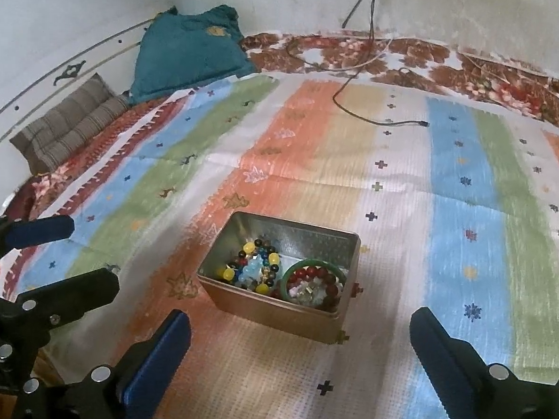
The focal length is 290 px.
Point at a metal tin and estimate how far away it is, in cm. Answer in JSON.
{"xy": [296, 239], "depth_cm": 31.6}
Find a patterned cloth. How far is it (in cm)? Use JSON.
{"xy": [487, 216], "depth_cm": 36.0}
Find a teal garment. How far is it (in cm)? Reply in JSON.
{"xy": [183, 50], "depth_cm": 75.5}
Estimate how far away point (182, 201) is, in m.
0.421
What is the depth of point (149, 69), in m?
0.748
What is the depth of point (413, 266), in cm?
32.4
